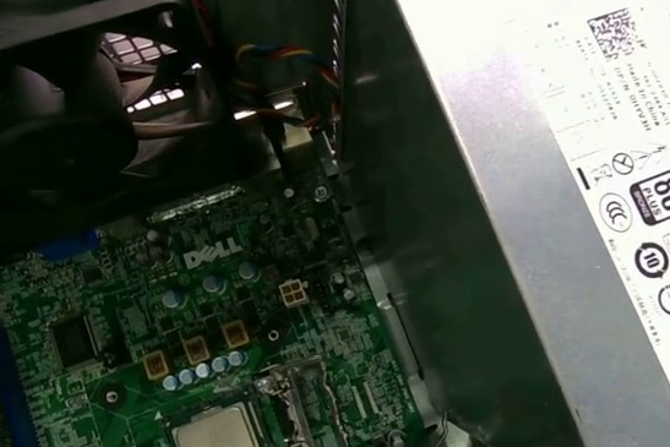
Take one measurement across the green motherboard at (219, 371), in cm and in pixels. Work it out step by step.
Physical size ≈ 15.9 cm
Edge pixels: (35, 431), (381, 319)
Size in the image = √((381 - 35)² + (431 - 319)²) = 364 px
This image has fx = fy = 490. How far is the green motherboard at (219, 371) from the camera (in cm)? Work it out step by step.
Distance from the camera = focal length · physical size / size in the image = 490 · 15.9 / 364 = 21.4 cm
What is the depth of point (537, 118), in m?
0.094
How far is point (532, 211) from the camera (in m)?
0.091
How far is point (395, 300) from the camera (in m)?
0.236
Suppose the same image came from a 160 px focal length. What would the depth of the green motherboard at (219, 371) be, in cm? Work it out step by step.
Distance from the camera = focal length · physical size / size in the image = 160 · 15.9 / 364 = 7.0 cm
